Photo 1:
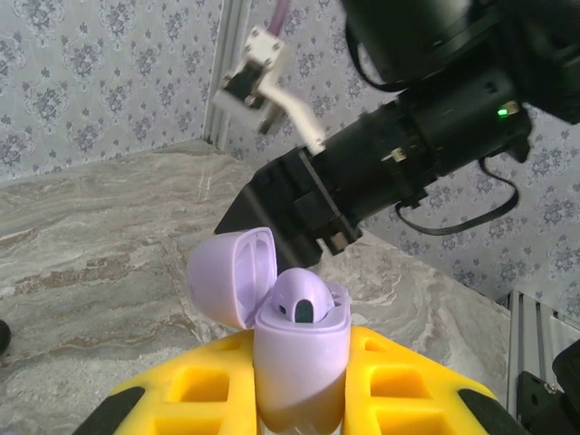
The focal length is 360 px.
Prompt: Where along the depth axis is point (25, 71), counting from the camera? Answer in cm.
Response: 49.1cm

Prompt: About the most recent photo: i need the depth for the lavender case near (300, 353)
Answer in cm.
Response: 6.2cm

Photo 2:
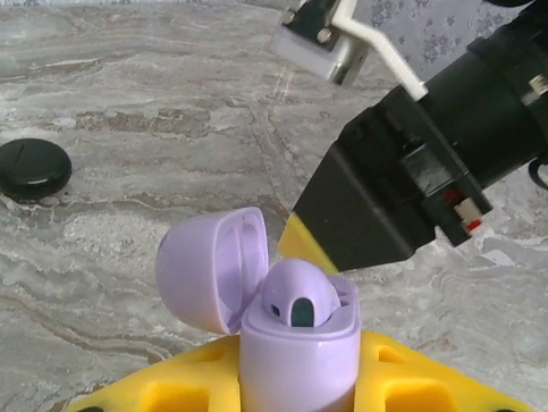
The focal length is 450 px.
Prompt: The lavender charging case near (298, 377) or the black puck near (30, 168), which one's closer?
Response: the lavender charging case

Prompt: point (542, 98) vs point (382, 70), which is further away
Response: point (382, 70)

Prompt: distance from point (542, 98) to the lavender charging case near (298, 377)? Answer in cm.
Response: 15.4cm

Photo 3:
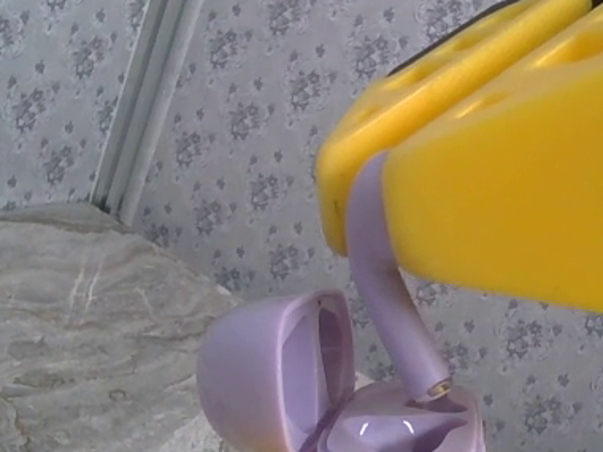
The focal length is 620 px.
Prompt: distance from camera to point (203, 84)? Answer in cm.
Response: 78.2cm

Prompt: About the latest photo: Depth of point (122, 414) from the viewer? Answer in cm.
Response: 46.1cm

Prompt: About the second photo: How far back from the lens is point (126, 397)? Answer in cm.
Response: 6.5cm

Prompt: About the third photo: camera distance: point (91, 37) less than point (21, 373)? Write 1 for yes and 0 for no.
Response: 0

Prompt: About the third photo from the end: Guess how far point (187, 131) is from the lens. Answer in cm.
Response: 82.0cm

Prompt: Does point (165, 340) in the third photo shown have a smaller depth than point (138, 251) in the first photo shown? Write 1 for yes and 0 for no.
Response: 0

